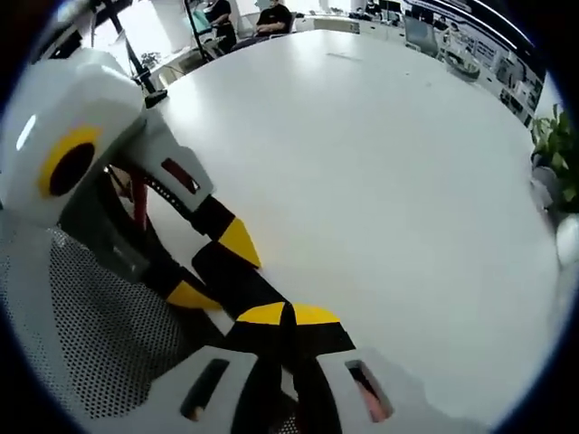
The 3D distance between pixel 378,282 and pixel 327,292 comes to 4.3 centimetres.
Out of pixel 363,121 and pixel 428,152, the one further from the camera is pixel 363,121.
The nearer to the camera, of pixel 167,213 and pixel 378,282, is pixel 378,282.
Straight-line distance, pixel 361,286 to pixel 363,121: 21.6 centimetres.
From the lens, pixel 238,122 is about 26.2 centimetres away.
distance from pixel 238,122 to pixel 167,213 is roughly 17.1 centimetres
